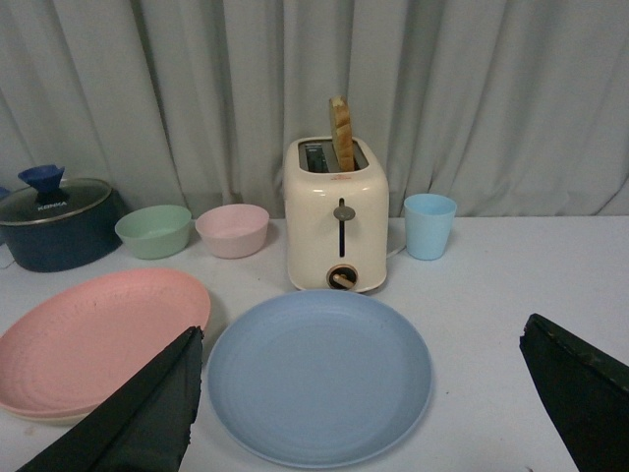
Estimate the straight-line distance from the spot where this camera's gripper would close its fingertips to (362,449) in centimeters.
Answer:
28.2

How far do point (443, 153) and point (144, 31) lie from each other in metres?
0.494

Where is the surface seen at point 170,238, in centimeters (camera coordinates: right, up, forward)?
(-22.6, 0.4, 61.0)

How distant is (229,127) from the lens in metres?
0.635

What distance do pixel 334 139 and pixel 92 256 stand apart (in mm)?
421

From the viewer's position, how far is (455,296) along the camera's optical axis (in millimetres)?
524

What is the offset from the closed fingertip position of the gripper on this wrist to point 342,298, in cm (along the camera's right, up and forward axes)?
(2.6, -4.9, 38.5)

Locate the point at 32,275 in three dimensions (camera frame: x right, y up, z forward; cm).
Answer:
(-43.1, -5.4, 59.2)

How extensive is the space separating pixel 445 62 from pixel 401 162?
16.3 cm

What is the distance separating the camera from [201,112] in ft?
1.985

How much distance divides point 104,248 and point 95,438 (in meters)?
0.642

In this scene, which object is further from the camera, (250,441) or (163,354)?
(250,441)

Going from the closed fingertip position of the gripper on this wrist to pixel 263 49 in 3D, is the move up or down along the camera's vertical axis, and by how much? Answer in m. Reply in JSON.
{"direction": "up", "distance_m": 0.293}

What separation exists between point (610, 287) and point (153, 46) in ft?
2.399

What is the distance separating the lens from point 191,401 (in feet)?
0.297

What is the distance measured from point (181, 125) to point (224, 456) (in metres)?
0.490

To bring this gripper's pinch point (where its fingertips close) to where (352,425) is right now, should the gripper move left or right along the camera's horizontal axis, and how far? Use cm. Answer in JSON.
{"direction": "right", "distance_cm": 2.6}

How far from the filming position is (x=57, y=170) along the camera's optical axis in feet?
2.006

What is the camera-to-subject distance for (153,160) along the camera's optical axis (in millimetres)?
657

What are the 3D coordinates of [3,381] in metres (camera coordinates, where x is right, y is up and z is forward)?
(-0.316, -0.142, 0.394)

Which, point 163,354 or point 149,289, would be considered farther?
point 149,289

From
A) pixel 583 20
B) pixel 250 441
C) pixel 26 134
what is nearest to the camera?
pixel 250 441

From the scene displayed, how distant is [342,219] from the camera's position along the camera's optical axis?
1.445ft

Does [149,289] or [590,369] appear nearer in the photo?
[590,369]

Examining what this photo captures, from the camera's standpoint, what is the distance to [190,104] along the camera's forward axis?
0.609 meters

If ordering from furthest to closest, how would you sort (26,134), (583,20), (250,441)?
(26,134), (583,20), (250,441)

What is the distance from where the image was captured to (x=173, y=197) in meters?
0.699
